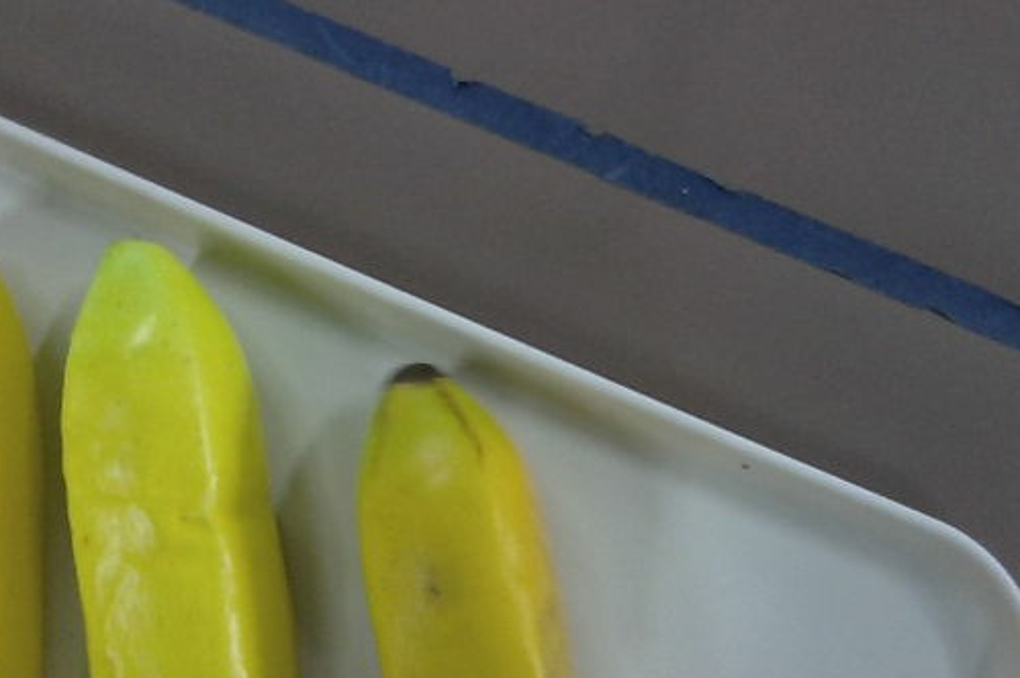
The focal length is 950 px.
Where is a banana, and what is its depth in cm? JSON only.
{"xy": [467, 613], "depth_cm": 16.7}
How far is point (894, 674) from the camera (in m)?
0.198
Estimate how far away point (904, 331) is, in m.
0.208
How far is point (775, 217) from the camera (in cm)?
21.0
